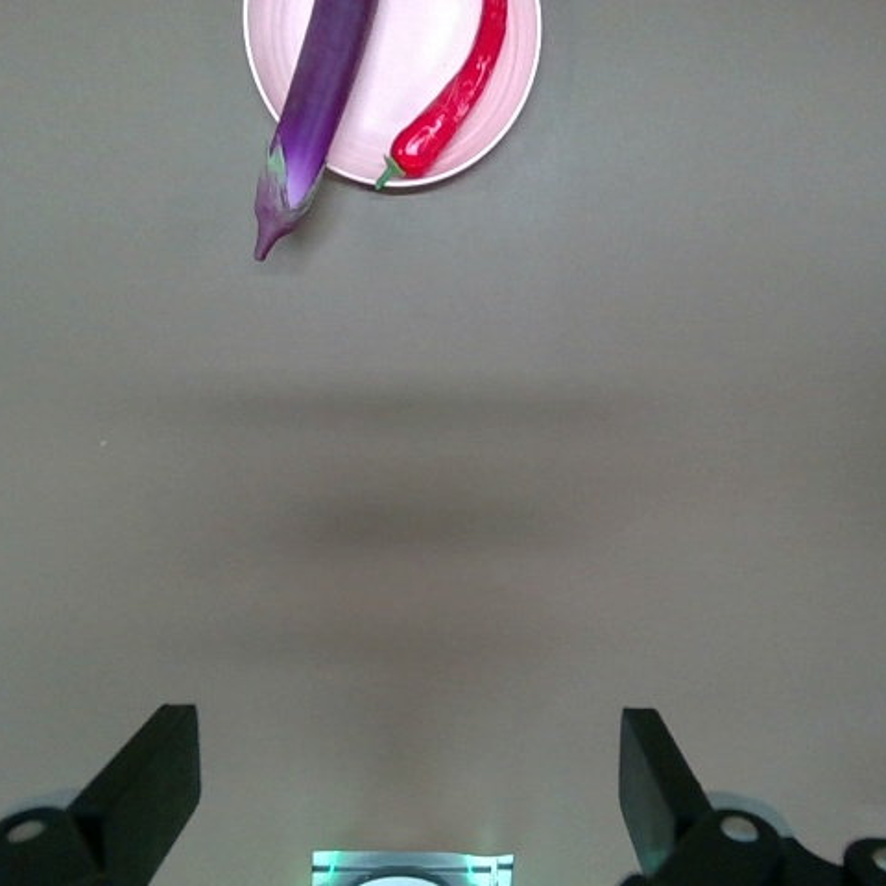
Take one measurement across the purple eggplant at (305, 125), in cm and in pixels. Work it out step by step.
Real span: about 3.4 cm
Edges: (281, 118), (332, 134)
Span in the image = sqrt((332 - 281)^2 + (134 - 118)^2) = 53 px
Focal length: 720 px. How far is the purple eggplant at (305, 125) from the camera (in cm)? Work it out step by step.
Depth = focal length * real span / span in the image = 720 * 3.4 / 53 = 46.2 cm
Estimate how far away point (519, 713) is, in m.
0.643
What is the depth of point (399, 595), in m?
0.608
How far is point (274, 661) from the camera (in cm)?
62.0
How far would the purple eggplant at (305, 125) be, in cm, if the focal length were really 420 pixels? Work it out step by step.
Depth = focal length * real span / span in the image = 420 * 3.4 / 53 = 26.9 cm
